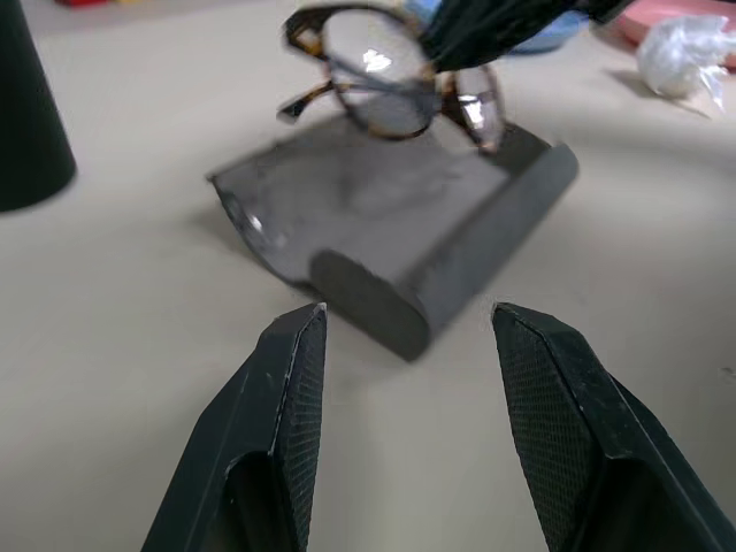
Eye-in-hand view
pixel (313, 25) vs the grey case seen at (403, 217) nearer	Pixel (313, 25)
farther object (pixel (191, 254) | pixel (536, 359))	Pixel (191, 254)
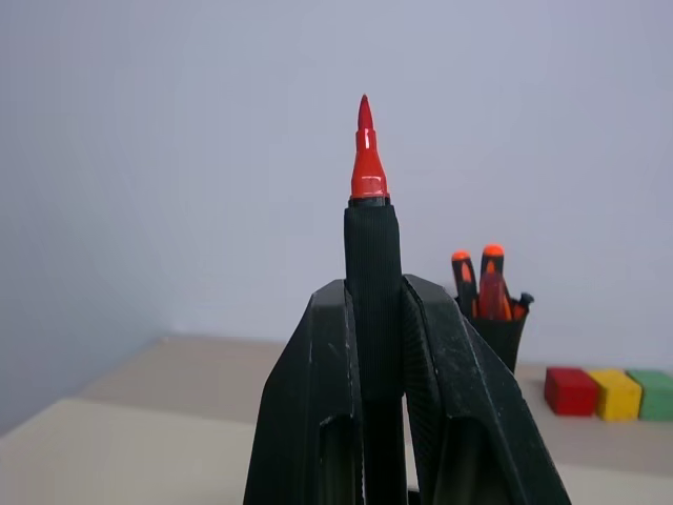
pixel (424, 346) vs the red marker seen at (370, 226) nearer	Pixel (424, 346)
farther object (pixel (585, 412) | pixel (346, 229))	Pixel (585, 412)
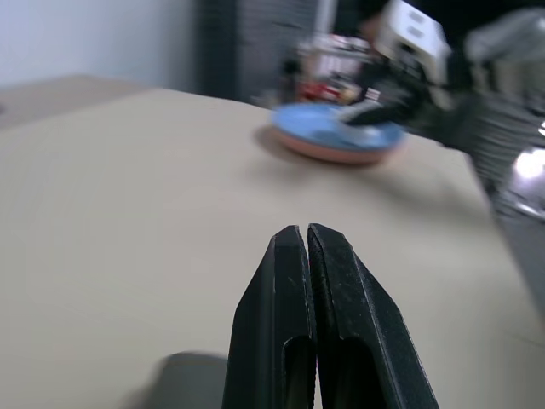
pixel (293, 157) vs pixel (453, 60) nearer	Pixel (453, 60)
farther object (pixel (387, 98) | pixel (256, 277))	Pixel (387, 98)
